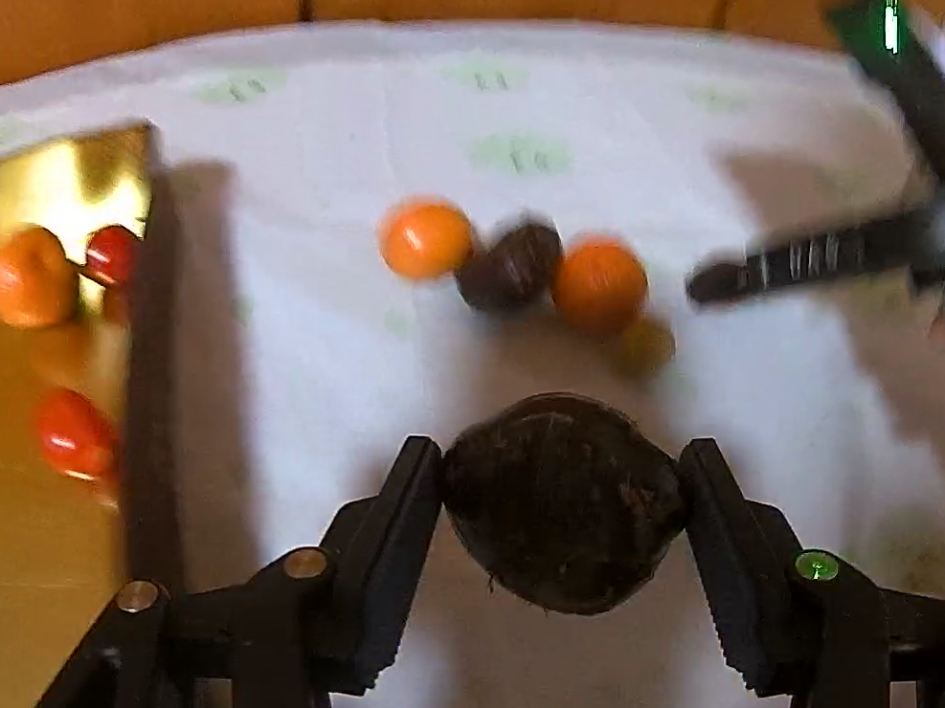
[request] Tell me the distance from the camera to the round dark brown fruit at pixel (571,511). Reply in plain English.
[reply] The depth of the round dark brown fruit at pixel (571,511) is 9.7 cm.
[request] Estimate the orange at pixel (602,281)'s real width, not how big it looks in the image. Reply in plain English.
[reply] The true width of the orange at pixel (602,281) is 3.6 cm.
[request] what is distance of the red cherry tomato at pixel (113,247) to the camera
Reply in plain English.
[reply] As far as I can tell, the red cherry tomato at pixel (113,247) is 19.1 cm from the camera.
